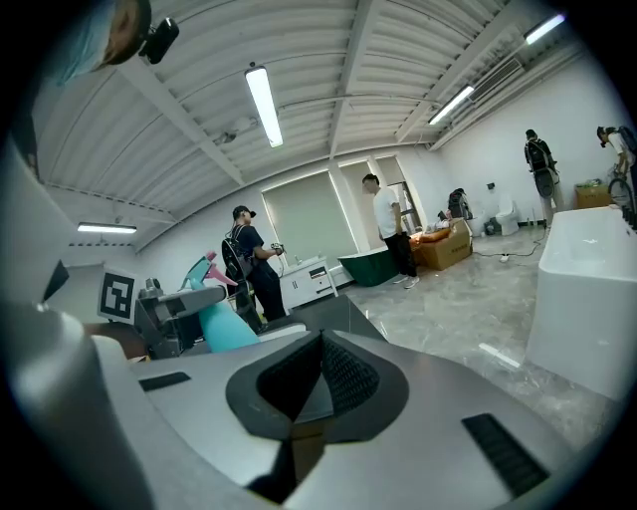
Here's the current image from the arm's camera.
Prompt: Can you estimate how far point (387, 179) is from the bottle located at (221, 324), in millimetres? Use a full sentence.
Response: The direct distance between the bottle located at (221, 324) and point (387, 179) works out to 4163 millimetres.

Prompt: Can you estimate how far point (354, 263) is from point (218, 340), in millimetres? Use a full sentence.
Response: The direct distance between point (218, 340) and point (354, 263) works out to 2605 millimetres.

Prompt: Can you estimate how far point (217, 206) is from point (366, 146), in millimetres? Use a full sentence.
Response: The direct distance between point (366, 146) and point (217, 206) works out to 3634 millimetres.

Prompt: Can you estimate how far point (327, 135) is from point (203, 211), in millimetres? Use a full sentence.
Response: The direct distance between point (203, 211) and point (327, 135) works out to 3156 millimetres.

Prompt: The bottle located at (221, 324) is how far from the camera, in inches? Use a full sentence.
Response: The bottle located at (221, 324) has a depth from the camera of 7.4 inches.

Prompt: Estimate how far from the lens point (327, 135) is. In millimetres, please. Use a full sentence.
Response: From where the picture was taken, point (327, 135) is about 2504 millimetres away.

